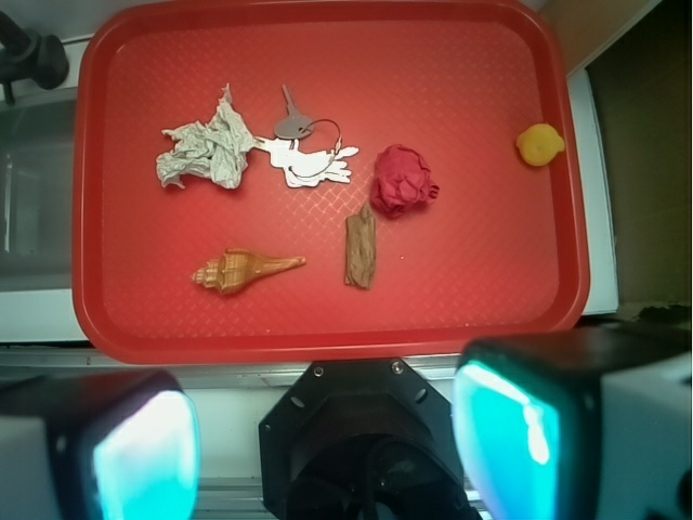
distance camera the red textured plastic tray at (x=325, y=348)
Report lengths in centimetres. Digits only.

25.8

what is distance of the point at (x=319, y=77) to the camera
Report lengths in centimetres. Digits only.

28.3

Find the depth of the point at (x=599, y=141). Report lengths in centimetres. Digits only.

29.3

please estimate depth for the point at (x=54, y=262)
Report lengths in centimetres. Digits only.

28.5

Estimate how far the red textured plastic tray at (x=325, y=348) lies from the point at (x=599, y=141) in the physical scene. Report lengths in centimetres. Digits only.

29.3

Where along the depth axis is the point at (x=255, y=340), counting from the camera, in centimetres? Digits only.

26.7

